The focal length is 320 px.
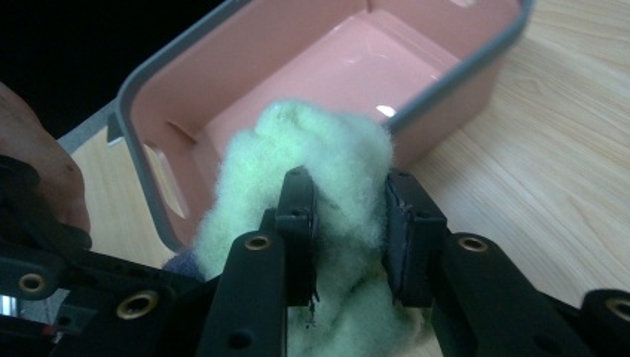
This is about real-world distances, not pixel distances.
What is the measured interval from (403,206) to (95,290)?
0.244 feet

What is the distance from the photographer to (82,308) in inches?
2.64

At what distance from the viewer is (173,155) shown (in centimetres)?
28.5

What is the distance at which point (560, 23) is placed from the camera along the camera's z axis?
0.27 metres

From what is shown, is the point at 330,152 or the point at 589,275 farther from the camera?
the point at 589,275

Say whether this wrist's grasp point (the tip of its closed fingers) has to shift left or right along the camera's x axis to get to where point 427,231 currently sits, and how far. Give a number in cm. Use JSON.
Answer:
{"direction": "right", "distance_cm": 1.6}

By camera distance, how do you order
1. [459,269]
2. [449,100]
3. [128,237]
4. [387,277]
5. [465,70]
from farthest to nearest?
[128,237]
[449,100]
[465,70]
[387,277]
[459,269]

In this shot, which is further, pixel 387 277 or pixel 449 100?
pixel 449 100

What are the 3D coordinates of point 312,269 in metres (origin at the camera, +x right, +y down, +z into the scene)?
(0.000, 0.021, 0.075)

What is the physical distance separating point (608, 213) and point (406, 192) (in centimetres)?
20.2

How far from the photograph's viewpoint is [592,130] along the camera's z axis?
0.23m

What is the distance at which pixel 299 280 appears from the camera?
0.07m

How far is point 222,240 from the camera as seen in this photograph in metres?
0.09

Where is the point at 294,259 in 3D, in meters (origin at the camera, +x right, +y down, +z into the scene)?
(-0.004, 0.018, 0.073)

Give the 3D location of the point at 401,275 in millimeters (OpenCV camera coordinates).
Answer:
(21, 23, 77)

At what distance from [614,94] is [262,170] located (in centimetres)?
27.7

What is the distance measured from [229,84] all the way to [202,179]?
98 millimetres

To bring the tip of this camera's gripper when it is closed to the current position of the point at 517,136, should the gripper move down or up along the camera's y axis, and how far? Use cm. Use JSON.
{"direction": "up", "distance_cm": 3.8}

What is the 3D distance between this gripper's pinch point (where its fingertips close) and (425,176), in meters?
0.16

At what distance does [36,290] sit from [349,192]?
0.243 ft

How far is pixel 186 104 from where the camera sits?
31.2 centimetres

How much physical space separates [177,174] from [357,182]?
0.22 metres

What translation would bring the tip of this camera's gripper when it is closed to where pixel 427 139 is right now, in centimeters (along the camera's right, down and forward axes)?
(7.2, -3.5, 12.0)

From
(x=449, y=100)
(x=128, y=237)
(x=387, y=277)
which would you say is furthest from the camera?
(x=128, y=237)

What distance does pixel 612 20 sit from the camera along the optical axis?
25.6 cm

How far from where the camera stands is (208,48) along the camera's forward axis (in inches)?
11.31

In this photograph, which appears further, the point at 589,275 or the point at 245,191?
the point at 589,275
